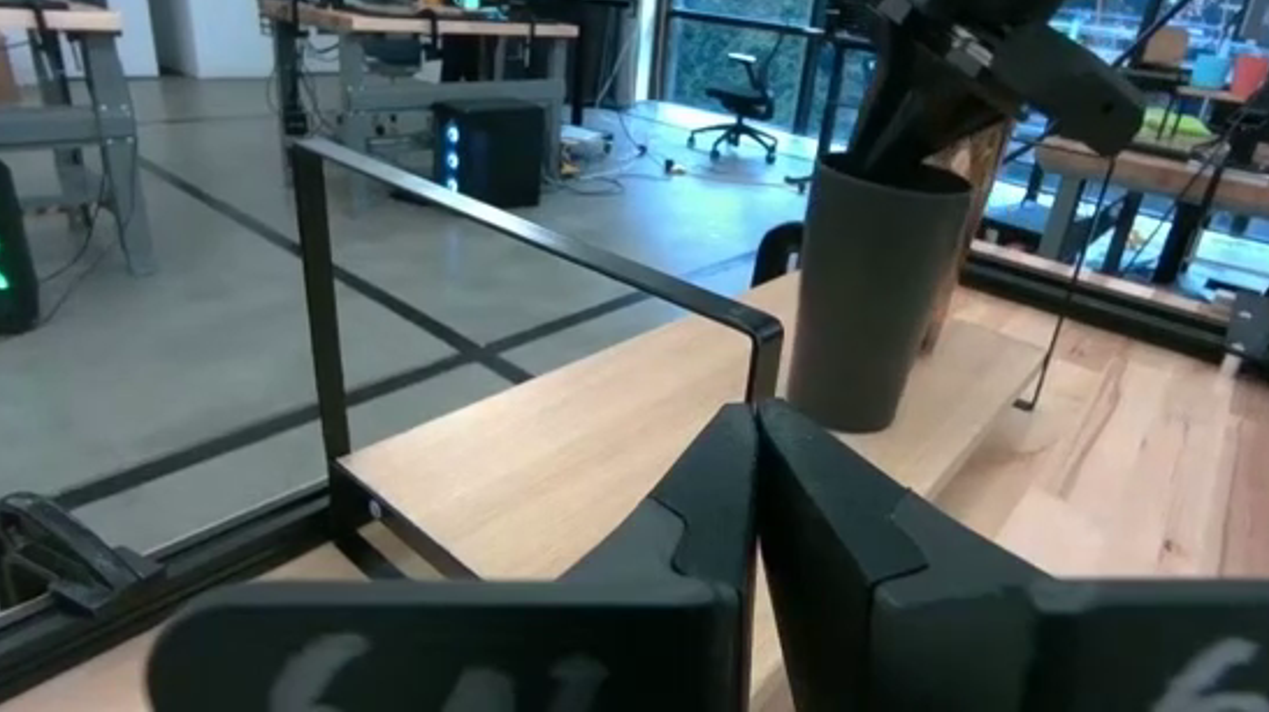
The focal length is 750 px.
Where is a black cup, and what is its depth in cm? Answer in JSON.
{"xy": [882, 237], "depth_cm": 33.9}
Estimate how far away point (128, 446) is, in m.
1.718
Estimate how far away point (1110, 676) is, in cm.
3.6
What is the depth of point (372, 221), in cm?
329.7
